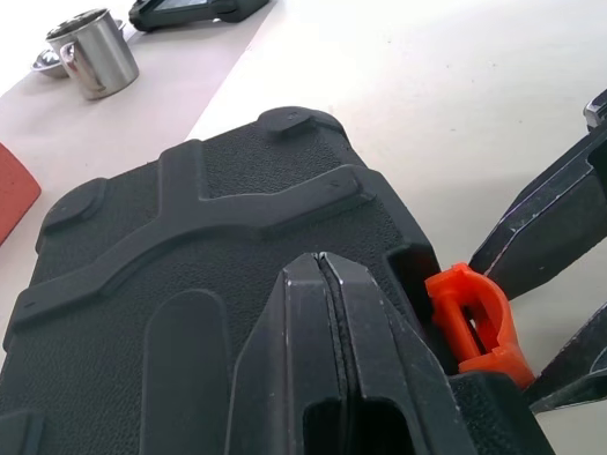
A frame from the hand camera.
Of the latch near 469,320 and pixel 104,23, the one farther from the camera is pixel 104,23.
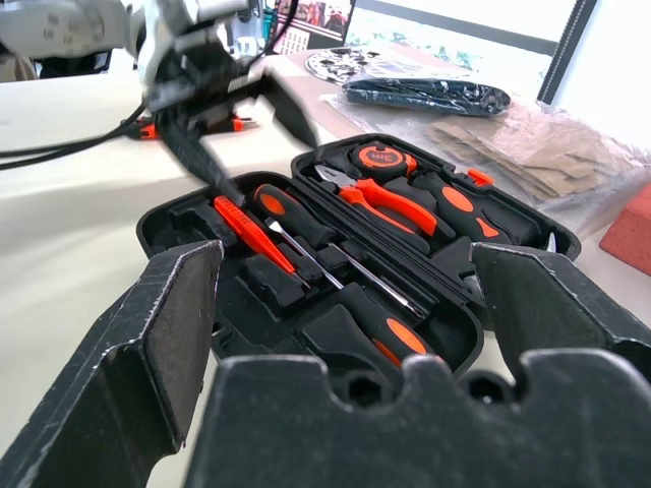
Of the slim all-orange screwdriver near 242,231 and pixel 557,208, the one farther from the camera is pixel 557,208.
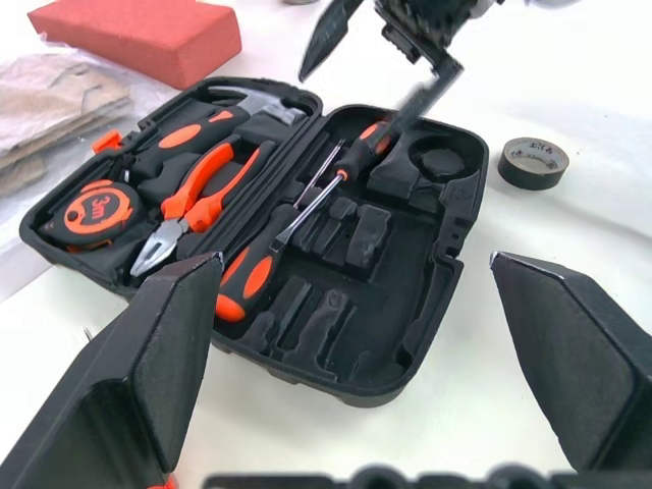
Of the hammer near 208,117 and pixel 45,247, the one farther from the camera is the hammer near 208,117.
